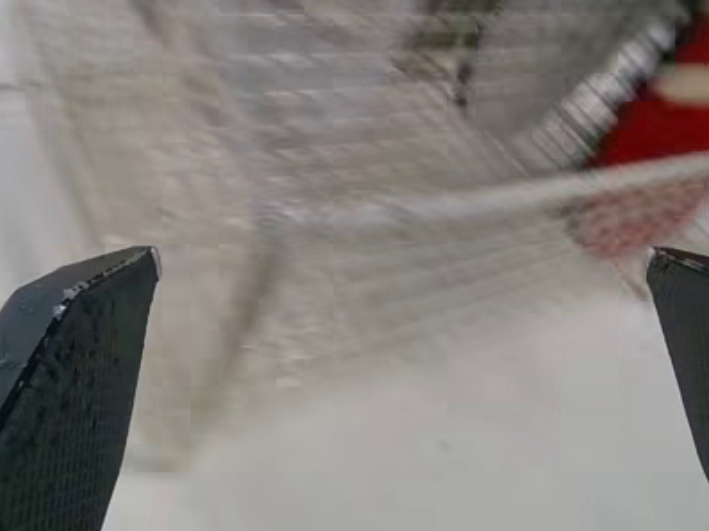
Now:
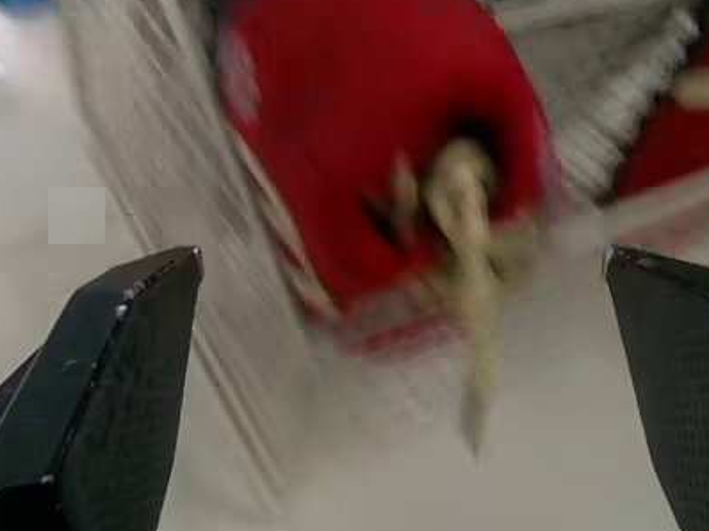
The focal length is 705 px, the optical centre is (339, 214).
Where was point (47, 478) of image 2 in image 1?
on the gripper
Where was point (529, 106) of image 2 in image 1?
moved
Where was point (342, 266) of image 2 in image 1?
moved
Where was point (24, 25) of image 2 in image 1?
out of view
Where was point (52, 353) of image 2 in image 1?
on the gripper
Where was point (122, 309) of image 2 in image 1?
on the gripper
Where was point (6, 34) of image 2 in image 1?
out of view
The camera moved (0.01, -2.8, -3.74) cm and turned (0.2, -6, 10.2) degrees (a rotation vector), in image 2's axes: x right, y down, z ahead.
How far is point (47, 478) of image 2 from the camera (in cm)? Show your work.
In image 1: it moves with the camera, so can't triangulate
Depth by eye ≈ 5.6 cm
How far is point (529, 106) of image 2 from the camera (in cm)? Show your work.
In image 1: it moved, so can't triangulate
Depth by eye ≈ 13.3 cm
